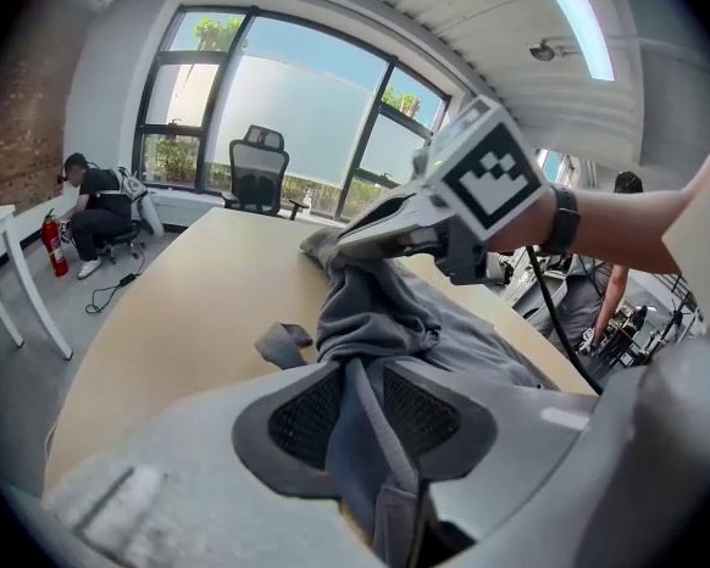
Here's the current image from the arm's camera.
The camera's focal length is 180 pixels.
measured depth of the office chair @ (258,167) - 1.23m
measured depth of pixel (378,177) - 2.10m
measured depth of pixel (455,234) - 0.12m
measured depth of pixel (428,216) - 0.13m
measured depth of pixel (209,266) - 0.25m
measured depth of pixel (393,177) - 2.15m
dist pixel (290,165) to pixel (393,177) - 1.29m
real distance the office chair @ (258,167) to pixel (428,216) - 1.65m
